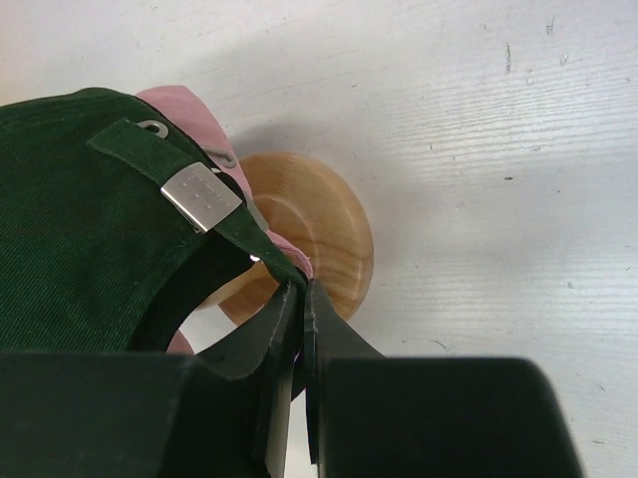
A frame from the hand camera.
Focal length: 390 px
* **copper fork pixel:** Not in view
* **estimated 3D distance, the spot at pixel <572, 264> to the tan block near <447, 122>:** Not found
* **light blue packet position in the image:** Not visible
